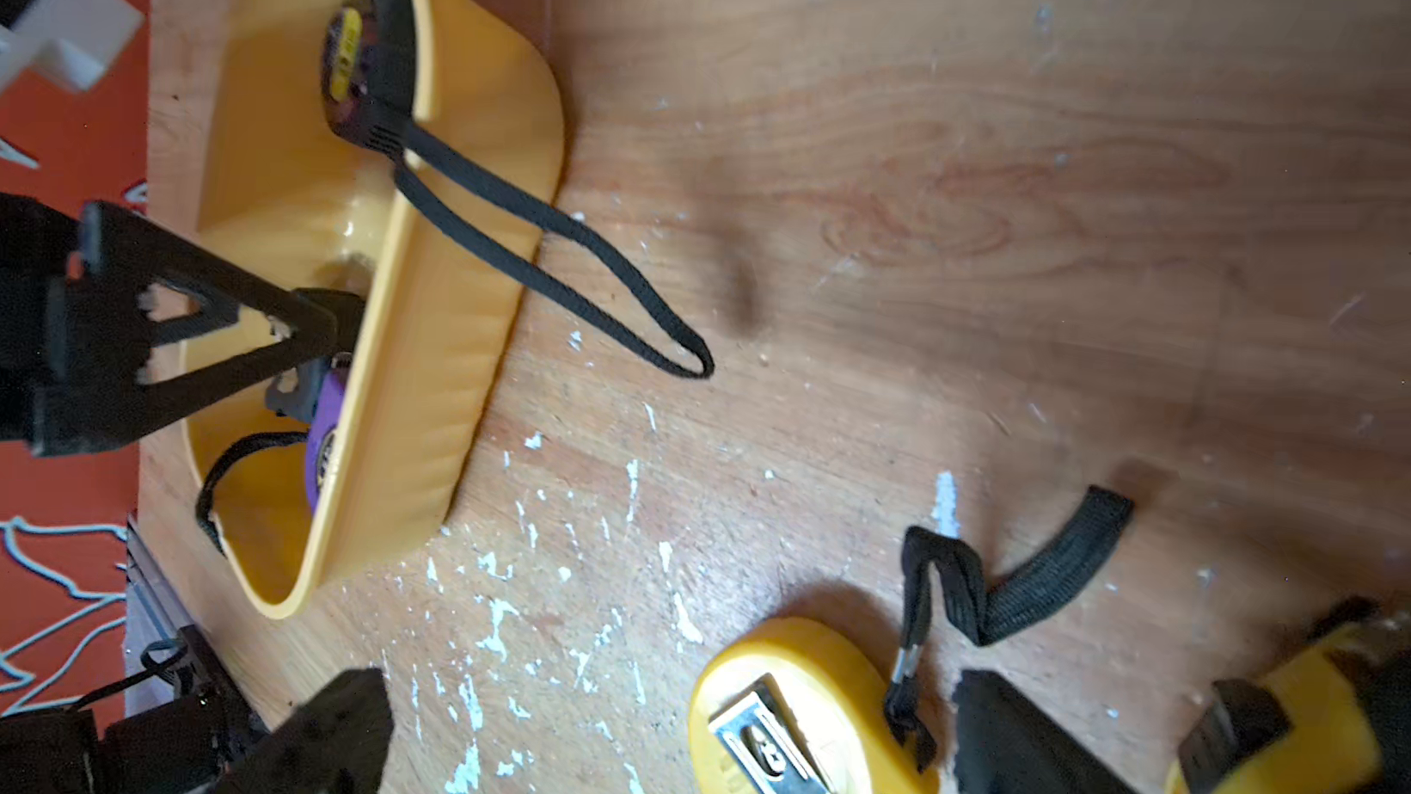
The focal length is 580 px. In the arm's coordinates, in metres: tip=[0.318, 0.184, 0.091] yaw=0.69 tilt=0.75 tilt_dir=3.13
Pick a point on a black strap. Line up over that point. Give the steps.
Black strap: pixel (985, 613)
Going straight down, the gripper lands at: (849, 574)
Error right in the picture ≈ 0.034 m
Error up in the picture ≈ -0.001 m
Picture right, in the arm's axes = (cos(yaw), sin(yaw)) = (cos(0.69), sin(0.69)) = (0.771, 0.637)
Picture up, in the arm's axes = (-sin(yaw), cos(yaw)) = (-0.637, 0.771)
Move = error right × picture right + error up × picture up = 0.034 × (0.771, 0.637) + (-0.001) × (-0.637, 0.771) = (0.027, 0.021) m
Goal = tip + move = (0.318, 0.184) + (0.027, 0.021) = (0.345, 0.205) m
Length of the move = √(0.027² + 0.021²) = 0.034 m
Lined up already (within 0.02 m)? 0.034 ≥ 0.02, so no
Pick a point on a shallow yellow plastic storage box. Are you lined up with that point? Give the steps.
Shallow yellow plastic storage box: pixel (303, 215)
Going straight down, the gripper lands at: (849, 574)
Error right in the picture ≈ -0.270 m
Error up in the picture ≈ 0.123 m
Picture right, in the arm's axes = (cos(yaw), sin(yaw)) = (cos(0.69), sin(0.69)) = (0.771, 0.637)
Picture up, in the arm's axes = (-sin(yaw), cos(yaw)) = (-0.637, 0.771)
Move = error right × picture right + error up × picture up = -0.270 × (0.771, 0.637) + 0.123 × (-0.637, 0.771) = (-0.287, -0.077) m
Goal = tip + move = (0.318, 0.184) + (-0.287, -0.077) = (0.031, 0.107) m
Length of the move = √((-0.287)² + (-0.077)²) = 0.297 m
Lined up (within 0.02 m)? 0.297 ≥ 0.02, so no
